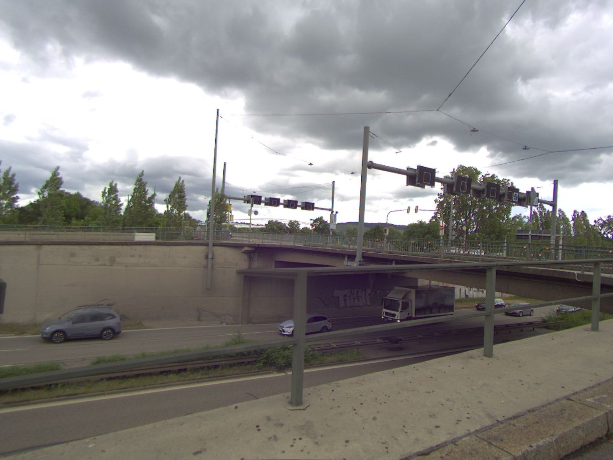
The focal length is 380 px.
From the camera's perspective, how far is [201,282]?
1332 inches

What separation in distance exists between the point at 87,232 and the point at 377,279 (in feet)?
104

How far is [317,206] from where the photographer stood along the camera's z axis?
203 feet

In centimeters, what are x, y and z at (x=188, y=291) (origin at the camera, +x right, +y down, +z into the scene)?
(-1056, 526, 3328)

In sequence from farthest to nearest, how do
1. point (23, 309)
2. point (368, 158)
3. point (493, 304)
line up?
1. point (493, 304)
2. point (23, 309)
3. point (368, 158)

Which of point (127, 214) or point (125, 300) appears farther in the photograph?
point (127, 214)

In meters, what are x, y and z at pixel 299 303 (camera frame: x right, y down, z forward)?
(-0.78, 7.42, 39.35)

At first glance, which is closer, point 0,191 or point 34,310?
point 34,310

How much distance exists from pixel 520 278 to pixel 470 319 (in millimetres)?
23627

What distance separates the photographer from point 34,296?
89.0ft

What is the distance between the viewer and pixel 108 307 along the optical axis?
29.8 metres

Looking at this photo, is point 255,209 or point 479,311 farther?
point 479,311

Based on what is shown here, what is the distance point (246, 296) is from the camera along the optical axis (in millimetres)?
36286

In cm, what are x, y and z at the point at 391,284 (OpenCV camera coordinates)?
(1050, 643, 4702)

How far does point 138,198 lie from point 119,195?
4.57 metres

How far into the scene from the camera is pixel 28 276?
26944 mm

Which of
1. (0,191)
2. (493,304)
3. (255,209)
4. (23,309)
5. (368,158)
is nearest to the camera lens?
(368,158)

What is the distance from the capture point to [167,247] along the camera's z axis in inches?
1272

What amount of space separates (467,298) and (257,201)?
33.3m

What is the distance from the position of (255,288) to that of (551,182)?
3093 cm

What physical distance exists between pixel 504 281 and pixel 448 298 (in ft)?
70.4

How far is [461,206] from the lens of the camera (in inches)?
3156

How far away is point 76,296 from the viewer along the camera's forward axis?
28.6m
